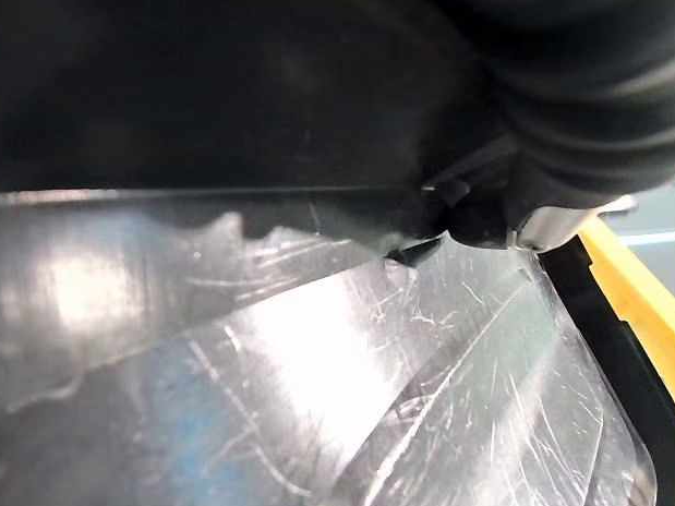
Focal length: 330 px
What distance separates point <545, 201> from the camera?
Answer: From where the picture was taken, point <545, 201> is about 6.7 centimetres away.
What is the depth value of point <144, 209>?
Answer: Point <144, 209> sits 5.2 centimetres from the camera.
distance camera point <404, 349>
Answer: From the viewpoint of this photo, point <404, 349> is 9.3 centimetres away.
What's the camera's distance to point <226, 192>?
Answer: Point <226, 192> sits 6.3 centimetres from the camera.
